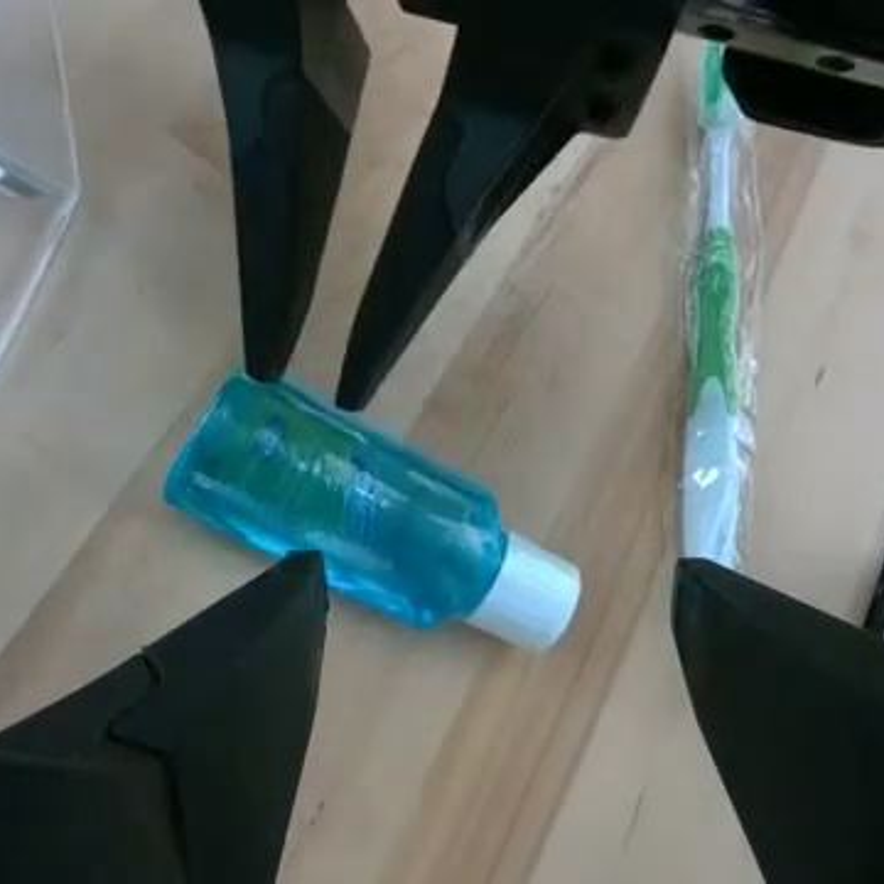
Q: Shifting the blue bottle at (293, 480) which way, right or left in the camera view, would widen the horizontal gap between it and the white cap at (524, 612)?
Options: left | right
A: left
Q: With x increasing to the right across the image, is the x-coordinate of the blue bottle at (293, 480) less than that of the white cap at (524, 612)?
Options: no | yes
A: yes
